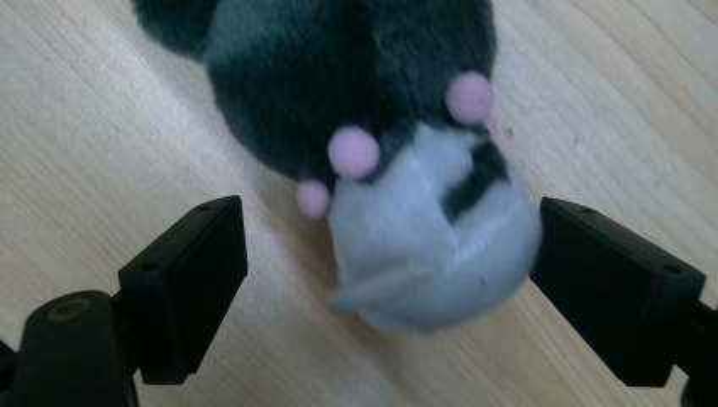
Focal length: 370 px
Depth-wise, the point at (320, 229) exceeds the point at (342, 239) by 50 mm.
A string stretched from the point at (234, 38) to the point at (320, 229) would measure 66 mm.
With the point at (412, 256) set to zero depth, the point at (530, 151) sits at 49 mm.
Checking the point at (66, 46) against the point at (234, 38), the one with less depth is the point at (234, 38).
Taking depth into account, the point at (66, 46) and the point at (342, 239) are 115 mm apart.
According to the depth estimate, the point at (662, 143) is 122 mm from the camera.
